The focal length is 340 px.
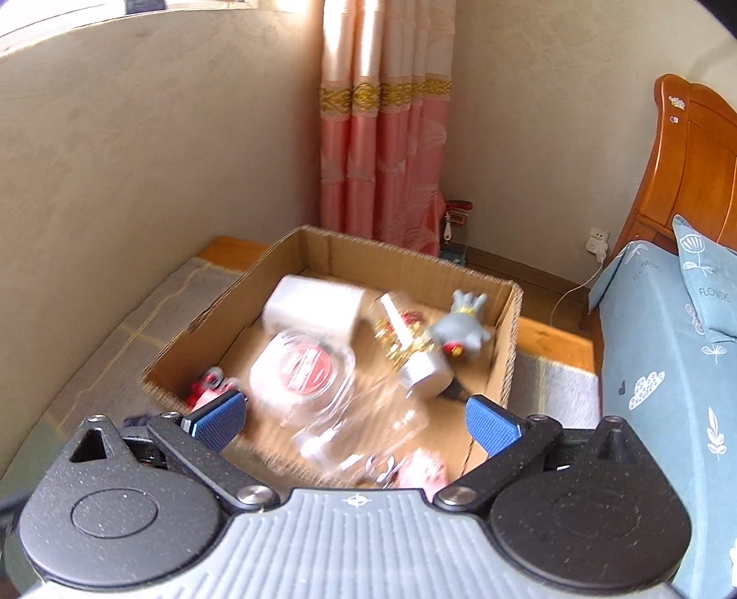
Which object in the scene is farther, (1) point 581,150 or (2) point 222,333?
(1) point 581,150

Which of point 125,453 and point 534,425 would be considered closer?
point 125,453

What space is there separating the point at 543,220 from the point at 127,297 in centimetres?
130.5

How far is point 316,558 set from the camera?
41 millimetres

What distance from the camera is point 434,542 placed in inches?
1.76

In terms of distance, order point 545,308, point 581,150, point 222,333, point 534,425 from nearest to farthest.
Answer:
point 534,425 → point 222,333 → point 581,150 → point 545,308

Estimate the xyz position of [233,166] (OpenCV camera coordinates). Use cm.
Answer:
(-19.1, -23.2, 47.3)

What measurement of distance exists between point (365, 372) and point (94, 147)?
36.6cm

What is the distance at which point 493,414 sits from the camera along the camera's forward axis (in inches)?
4.22

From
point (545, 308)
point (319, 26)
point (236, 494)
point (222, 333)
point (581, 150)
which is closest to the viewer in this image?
point (236, 494)

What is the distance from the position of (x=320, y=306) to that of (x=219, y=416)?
208mm

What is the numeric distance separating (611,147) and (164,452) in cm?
134.2

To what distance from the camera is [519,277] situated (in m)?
1.305

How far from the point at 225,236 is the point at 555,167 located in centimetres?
110.1

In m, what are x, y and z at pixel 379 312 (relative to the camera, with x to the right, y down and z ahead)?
(0.021, -0.004, 0.306)

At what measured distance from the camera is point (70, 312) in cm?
28.4

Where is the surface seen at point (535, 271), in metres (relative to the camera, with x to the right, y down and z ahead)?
(0.733, -0.185, 1.268)

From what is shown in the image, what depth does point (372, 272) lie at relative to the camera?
14.85 inches

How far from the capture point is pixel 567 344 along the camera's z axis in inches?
14.10

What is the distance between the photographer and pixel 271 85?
0.464 meters

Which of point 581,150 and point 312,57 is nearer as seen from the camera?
point 312,57

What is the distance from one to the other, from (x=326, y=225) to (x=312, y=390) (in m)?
0.538

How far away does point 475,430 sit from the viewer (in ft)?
0.392
